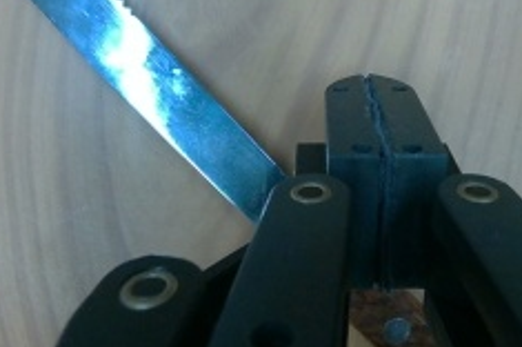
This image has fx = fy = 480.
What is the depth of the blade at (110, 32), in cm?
11.6
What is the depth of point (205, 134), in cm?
11.4
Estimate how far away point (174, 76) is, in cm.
11.3
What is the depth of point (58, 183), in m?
0.11
